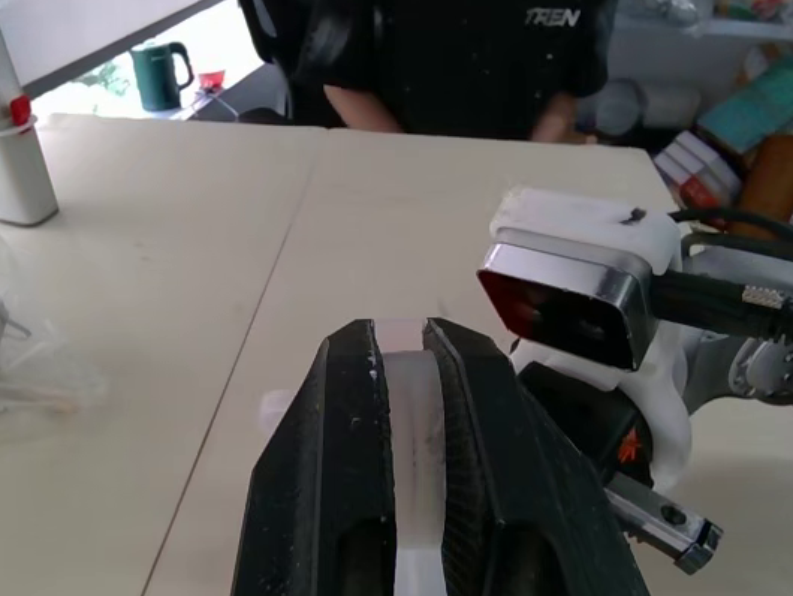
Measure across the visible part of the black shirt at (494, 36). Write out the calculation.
Actual size: about 48.8 cm
Opposite edges: (308, 36), (608, 36)
Size in the image = 608 - 308 = 300 px
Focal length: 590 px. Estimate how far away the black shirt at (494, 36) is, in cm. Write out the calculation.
Depth = focal length * actual size / size in the image = 590 * 48.8 / 300 = 96.0 cm
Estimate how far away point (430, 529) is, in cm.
8.1
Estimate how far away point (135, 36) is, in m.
1.271
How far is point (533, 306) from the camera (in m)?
0.163
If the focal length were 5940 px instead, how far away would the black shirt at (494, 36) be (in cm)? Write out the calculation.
Depth = focal length * actual size / size in the image = 5940 * 48.8 / 300 = 966.2 cm
